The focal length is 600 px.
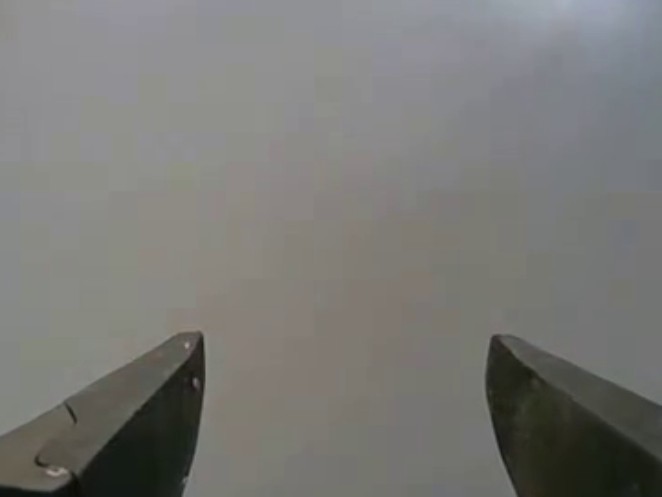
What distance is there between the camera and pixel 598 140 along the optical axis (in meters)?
0.266

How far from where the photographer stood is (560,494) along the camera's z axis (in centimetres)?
8.4

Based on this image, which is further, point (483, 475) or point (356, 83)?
point (356, 83)

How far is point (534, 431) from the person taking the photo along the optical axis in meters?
0.090

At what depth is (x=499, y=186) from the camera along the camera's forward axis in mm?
253

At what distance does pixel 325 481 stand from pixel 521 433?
11.5 centimetres

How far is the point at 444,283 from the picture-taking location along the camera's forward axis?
0.230 metres

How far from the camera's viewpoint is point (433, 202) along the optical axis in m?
0.248

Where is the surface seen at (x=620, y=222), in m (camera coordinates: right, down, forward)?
(0.115, -0.010, 0.245)

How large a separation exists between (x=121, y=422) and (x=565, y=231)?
21.1 cm

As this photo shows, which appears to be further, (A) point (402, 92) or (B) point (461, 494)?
(A) point (402, 92)

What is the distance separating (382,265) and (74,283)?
0.120m

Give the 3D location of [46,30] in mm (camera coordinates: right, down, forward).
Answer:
(-145, -112, 295)

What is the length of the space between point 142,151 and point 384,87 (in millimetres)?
114

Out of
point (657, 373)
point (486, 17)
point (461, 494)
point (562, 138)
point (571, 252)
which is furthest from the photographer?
point (486, 17)

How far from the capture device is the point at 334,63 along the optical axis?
286 mm

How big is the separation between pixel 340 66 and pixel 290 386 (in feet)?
0.511

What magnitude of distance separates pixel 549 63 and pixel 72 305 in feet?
0.785

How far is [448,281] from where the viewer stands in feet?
0.756

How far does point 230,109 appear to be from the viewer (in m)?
0.271

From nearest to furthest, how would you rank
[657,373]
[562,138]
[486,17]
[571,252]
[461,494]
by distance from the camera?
[461,494] → [657,373] → [571,252] → [562,138] → [486,17]

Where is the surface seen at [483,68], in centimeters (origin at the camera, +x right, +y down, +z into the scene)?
(7.1, -8.4, 28.6)

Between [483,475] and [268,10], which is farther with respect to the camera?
[268,10]
